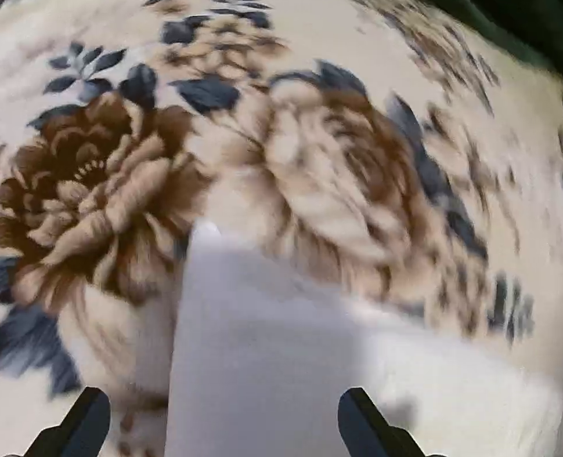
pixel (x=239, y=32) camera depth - 10.6 in
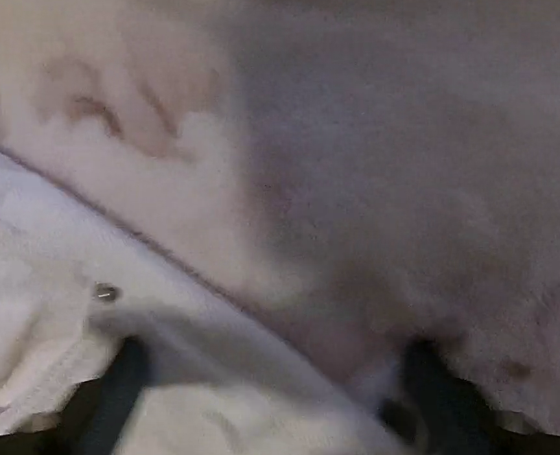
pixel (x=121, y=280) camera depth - 3.7 in
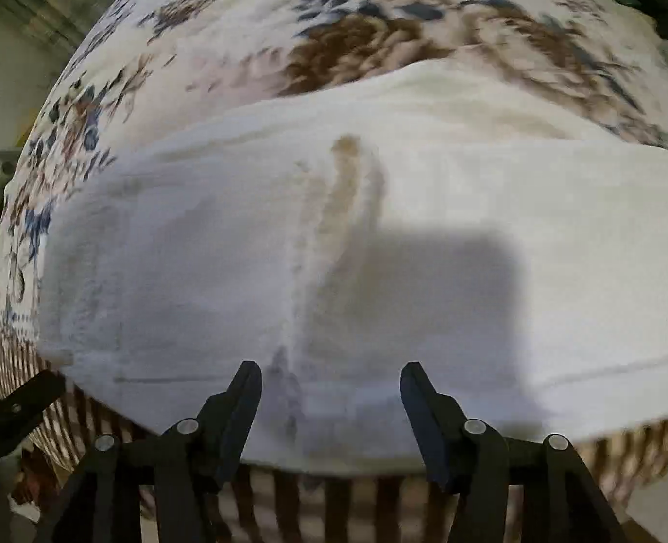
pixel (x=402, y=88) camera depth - 5.5 in
